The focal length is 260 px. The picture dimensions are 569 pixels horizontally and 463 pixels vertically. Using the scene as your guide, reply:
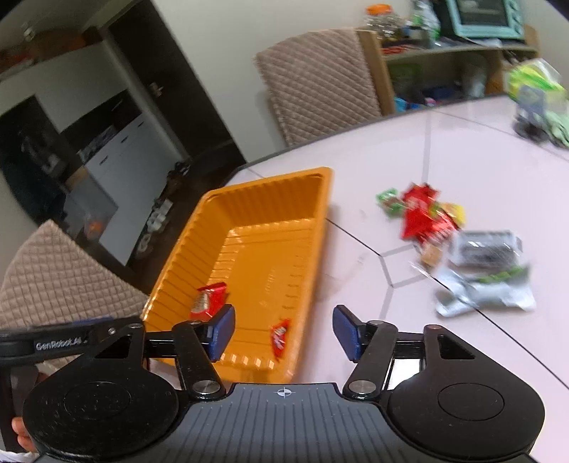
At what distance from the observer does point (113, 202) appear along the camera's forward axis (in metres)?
1.871

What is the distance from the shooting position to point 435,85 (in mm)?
1022

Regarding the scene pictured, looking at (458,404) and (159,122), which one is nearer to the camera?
(458,404)

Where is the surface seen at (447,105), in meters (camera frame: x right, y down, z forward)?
(0.372, -0.322, 0.463)

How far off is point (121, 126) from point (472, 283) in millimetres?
3014

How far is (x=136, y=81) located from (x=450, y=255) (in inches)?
128.84

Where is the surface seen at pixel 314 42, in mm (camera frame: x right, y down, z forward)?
(117, -802, 819)

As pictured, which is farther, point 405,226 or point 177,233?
point 177,233

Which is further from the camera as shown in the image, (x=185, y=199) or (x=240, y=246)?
(x=185, y=199)

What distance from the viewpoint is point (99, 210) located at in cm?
183.9

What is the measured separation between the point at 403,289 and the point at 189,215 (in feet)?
6.973

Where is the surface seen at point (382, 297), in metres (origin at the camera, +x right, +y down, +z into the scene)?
(0.103, 0.054, 0.264)

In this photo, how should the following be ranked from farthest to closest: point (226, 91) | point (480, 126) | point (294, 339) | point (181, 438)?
point (226, 91) > point (480, 126) > point (294, 339) > point (181, 438)

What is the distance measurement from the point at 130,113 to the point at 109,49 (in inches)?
34.50

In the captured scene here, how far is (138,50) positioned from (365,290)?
323.0cm

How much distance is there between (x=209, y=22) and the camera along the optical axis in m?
0.873

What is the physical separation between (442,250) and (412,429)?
276mm

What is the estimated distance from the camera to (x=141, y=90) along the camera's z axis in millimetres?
2300

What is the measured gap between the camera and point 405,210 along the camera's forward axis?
0.305 m

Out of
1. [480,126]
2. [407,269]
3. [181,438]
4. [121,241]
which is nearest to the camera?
[181,438]

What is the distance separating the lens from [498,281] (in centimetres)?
18.8

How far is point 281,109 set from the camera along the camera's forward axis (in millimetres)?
1010

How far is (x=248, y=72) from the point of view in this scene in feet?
3.561
